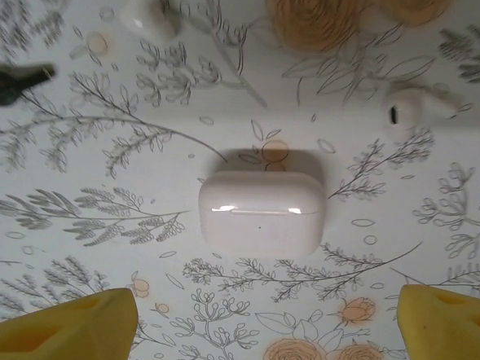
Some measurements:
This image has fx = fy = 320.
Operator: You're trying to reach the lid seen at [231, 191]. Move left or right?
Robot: left
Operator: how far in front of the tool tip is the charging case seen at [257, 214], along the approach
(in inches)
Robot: 2 in
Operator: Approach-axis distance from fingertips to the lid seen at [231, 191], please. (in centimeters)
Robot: 6 cm
